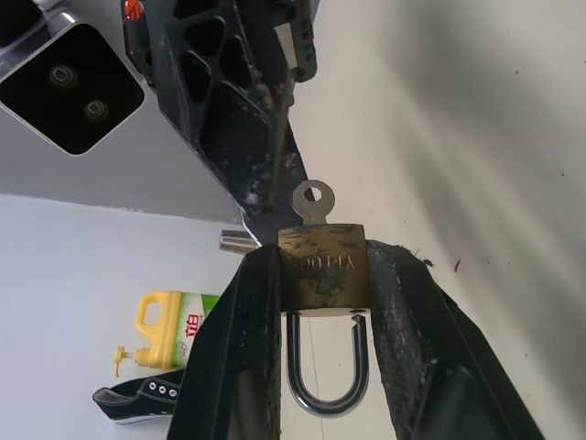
Q1. Please tell me whether pixel 539,385 or the brass padlock at 322,270 is farther from the camera.
A1. Pixel 539,385

Q2. Does the camera see pixel 547,389 at a greater distance than pixel 478,103?
A2. No

Q3. Please tell me the depth of the silvery key at 311,202 as seen from the camera. Use inches. Round it. Spell it out.
A3. Four inches

Q4. How far from the camera would you say pixel 63,14 is? Use inches. Round it. Spell it out.
A4. Five inches

Q5. Estimate the distance between the camera and pixel 86,19. Use inches. Round it. Spell it out.
A5. Five inches

